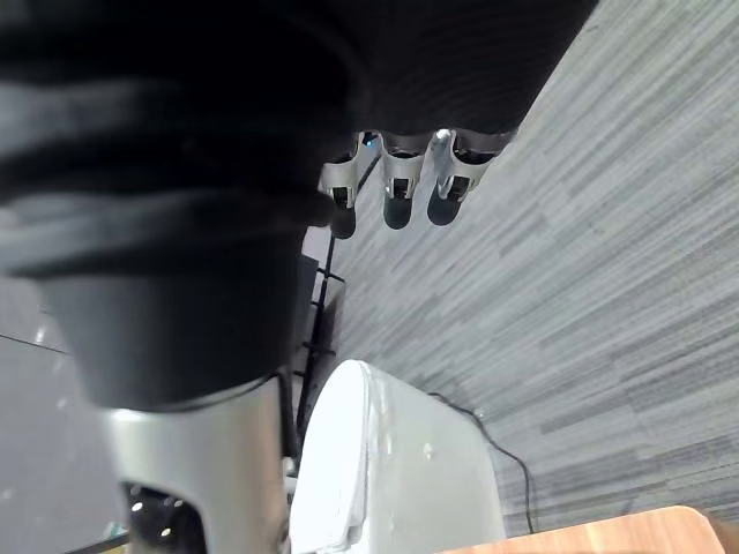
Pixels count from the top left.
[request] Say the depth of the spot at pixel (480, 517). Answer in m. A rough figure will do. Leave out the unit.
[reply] 0.79
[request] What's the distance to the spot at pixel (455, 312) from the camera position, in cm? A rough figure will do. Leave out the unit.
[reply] 125
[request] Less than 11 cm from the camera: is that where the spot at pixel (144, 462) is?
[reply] Yes.
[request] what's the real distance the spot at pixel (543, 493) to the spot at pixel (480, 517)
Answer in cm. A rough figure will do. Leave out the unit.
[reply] 15
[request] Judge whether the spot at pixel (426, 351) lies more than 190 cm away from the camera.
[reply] No.
